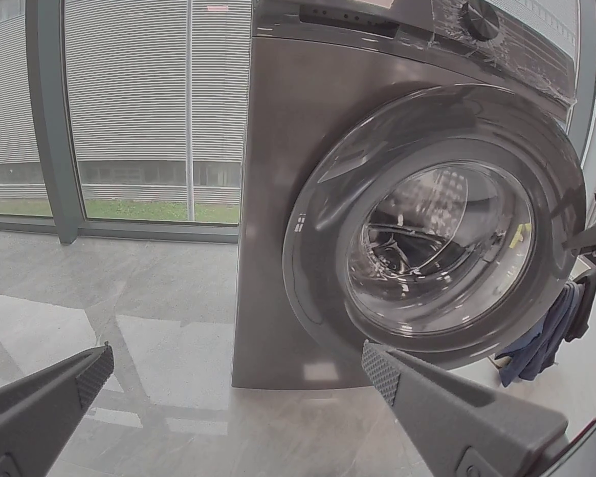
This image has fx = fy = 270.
Question: More than 130 cm between the camera and the spot at pixel (183, 125)? Reply YES or NO.
Answer: NO

Question: depth check: the spot at pixel (238, 395) vs the spot at pixel (326, 227), which is farther
Answer: the spot at pixel (238, 395)

Question: Which is closer to where the photo was taken from, the spot at pixel (383, 2) or the spot at pixel (66, 6)?
Answer: the spot at pixel (383, 2)

Question: Report the point-to-point distance between the spot at pixel (238, 395) and the spot at pixel (66, 6).
Answer: 148.6 cm

Question: How far does the camera sit from the spot at pixel (293, 166)?
Answer: 33.1 cm

Question: does the spot at pixel (359, 381) sit further than 35 cm away from the lens
Reply YES or NO.
Answer: YES

Question: What's the straight distance from the spot at pixel (326, 227) over to the spot at pixel (383, 2)?
Answer: 27.9 cm

